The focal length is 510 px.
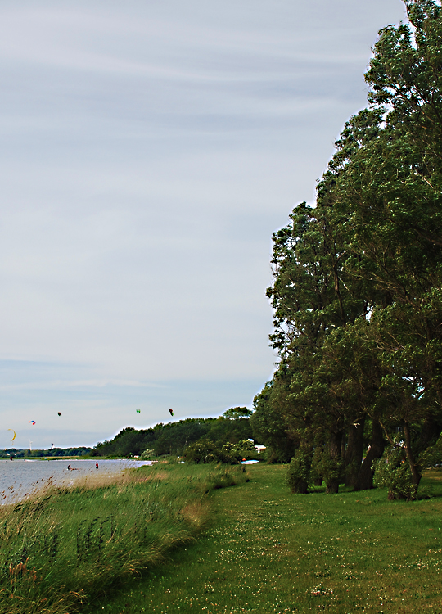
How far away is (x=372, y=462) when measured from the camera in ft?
94.2

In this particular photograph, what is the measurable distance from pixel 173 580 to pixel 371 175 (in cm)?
1282

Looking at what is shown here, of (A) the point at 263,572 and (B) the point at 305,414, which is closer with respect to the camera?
(A) the point at 263,572

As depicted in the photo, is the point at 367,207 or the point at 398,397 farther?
the point at 398,397

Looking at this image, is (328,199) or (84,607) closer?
(84,607)

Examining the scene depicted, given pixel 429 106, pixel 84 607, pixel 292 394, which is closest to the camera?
pixel 84 607

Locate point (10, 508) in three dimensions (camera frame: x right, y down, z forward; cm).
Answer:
(-518, 497, 1244)

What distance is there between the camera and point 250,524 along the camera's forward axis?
60.0 ft

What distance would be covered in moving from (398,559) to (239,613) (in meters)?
5.27

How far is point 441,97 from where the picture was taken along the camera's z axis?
1463cm

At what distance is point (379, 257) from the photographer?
56.1 ft

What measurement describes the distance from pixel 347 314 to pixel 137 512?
17.7 meters

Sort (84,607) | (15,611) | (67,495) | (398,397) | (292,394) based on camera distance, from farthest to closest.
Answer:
(292,394) > (398,397) > (67,495) > (84,607) > (15,611)

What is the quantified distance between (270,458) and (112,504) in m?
57.2

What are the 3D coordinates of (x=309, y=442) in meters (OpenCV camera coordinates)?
(5.46, 8.34, 31.31)

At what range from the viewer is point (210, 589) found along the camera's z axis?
10.3 meters

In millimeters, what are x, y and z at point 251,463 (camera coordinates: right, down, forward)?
(4332, 22131, 71696)

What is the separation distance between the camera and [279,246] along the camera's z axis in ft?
103

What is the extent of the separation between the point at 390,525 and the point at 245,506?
8.67 meters

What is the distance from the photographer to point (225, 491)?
32.4m

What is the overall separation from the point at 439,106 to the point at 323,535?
513 inches

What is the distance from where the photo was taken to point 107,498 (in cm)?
1692

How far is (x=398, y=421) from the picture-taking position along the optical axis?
22.9 m
